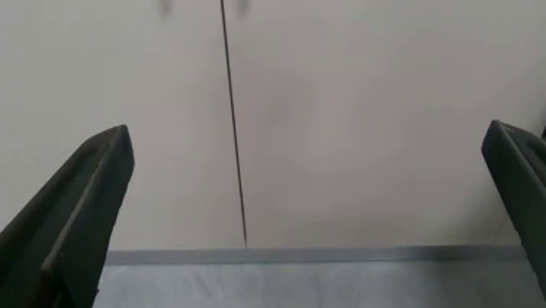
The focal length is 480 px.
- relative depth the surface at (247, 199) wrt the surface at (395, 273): -0.19 meters
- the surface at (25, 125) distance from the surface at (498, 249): 0.83 meters
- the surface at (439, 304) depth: 0.85 meters
